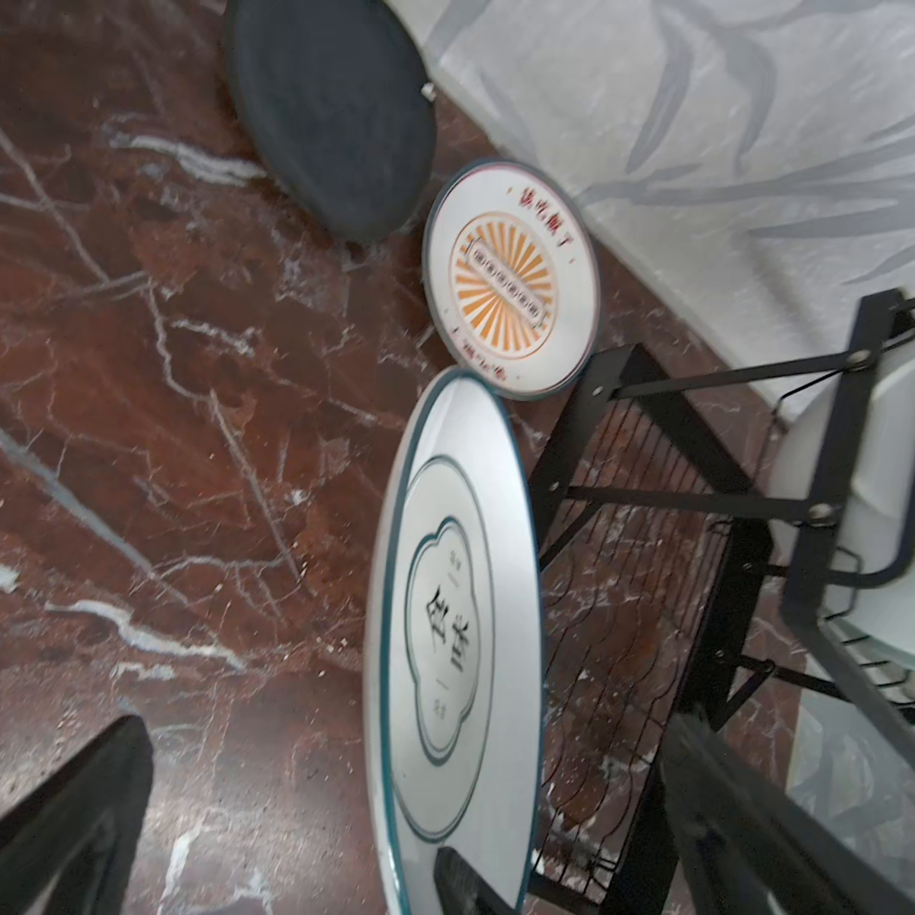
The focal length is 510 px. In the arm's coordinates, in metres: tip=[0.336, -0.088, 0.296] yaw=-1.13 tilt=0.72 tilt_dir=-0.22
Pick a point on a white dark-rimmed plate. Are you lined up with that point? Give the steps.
White dark-rimmed plate: at (458, 593)
Spot straight below the gripper: (197, 572)
Error right in the picture ≈ 0.081 m
Error up in the picture ≈ 0.007 m (measured parallel to the ground, though from here the point appears below the landing spot)
Picture right, in the arm's axes = (cos(yaw), sin(yaw)) = (cos(-1.13), sin(-1.13)) = (0.427, -0.904)
Picture up, in the arm's axes = (-sin(yaw), cos(yaw)) = (0.904, 0.427)
Move = error right * picture right + error up * picture up = 0.081 * (0.427, -0.904) + 0.007 * (0.904, 0.427) = (0.041, -0.070) m
Target = tip + move = (0.336, -0.088) + (0.041, -0.070) = (0.377, -0.158) m
Distance to move = sqrt(0.041^2 + (-0.070)^2) = 0.081 m
Lined up (within 0.02 m)? 0.081 >= 0.02, so no
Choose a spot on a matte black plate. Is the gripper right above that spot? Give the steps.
Matte black plate: at (336, 119)
Spot straight below the gripper: (197, 572)
Error right in the picture ≈ 0.090 m
Error up in the picture ≈ 0.320 m
Picture right, in the arm's axes = (cos(yaw), sin(yaw)) = (cos(-1.13), sin(-1.13)) = (0.427, -0.904)
Picture up, in the arm's axes = (-sin(yaw), cos(yaw)) = (0.904, 0.427)
Move = error right * picture right + error up * picture up = 0.090 * (0.427, -0.904) + 0.320 * (0.904, 0.427) = (0.328, 0.055) m
Target = tip + move = (0.336, -0.088) + (0.328, 0.055) = (0.664, -0.033) m
Distance to move = sqrt(0.328^2 + 0.055^2) = 0.333 m
Lined up (within 0.02 m)? 0.333 >= 0.02, so no
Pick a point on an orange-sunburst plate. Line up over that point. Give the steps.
Orange-sunburst plate: at (510, 277)
Spot straight below the gripper: (197, 572)
Error right in the picture ≈ 0.261 m
Error up in the picture ≈ 0.236 m
Picture right, in the arm's axes = (cos(yaw), sin(yaw)) = (cos(-1.13), sin(-1.13)) = (0.427, -0.904)
Picture up, in the arm's axes = (-sin(yaw), cos(yaw)) = (0.904, 0.427)
Move = error right * picture right + error up * picture up = 0.261 * (0.427, -0.904) + 0.236 * (0.904, 0.427) = (0.325, -0.135) m
Target = tip + move = (0.336, -0.088) + (0.325, -0.135) = (0.661, -0.223) m
Distance to move = sqrt(0.325^2 + (-0.135)^2) = 0.352 m
Lined up before moving (within 0.02 m)? 0.352 >= 0.02, so no
